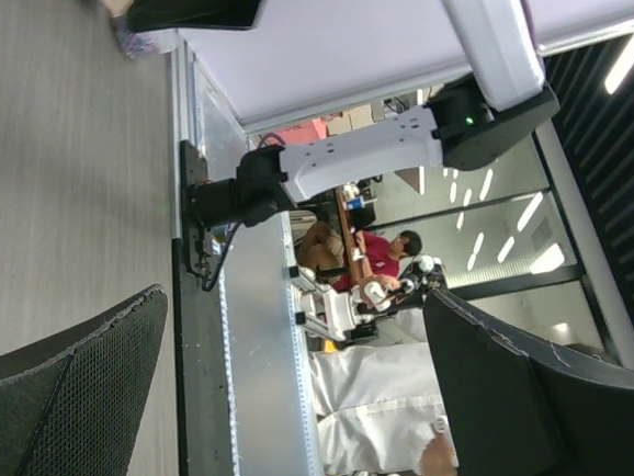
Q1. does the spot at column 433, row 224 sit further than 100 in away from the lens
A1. Yes

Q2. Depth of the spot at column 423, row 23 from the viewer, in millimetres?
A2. 768

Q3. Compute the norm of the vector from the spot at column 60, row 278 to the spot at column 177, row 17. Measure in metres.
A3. 0.227

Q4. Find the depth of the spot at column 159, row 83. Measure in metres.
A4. 0.605

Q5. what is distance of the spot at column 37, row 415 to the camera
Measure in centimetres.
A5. 7.5

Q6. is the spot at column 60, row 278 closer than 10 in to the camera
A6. No

